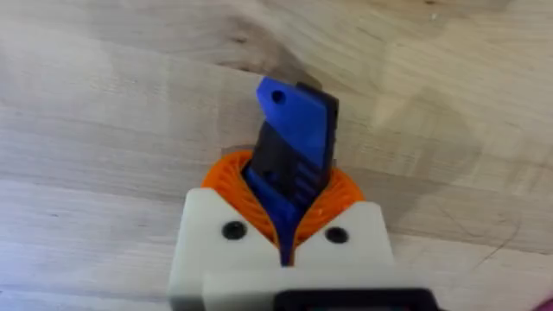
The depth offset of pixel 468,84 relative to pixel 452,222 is -3.4 centimetres.
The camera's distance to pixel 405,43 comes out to 18.3 centimetres.
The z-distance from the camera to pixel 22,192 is 19.4 centimetres.
